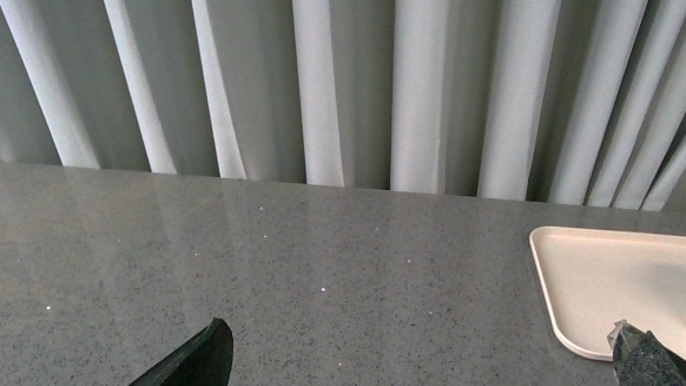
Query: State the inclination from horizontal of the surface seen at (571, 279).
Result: about 0°
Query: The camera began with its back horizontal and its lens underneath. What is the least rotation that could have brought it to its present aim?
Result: about 64°
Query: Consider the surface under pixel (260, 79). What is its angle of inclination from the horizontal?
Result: about 84°
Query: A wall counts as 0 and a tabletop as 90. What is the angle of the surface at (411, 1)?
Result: about 5°
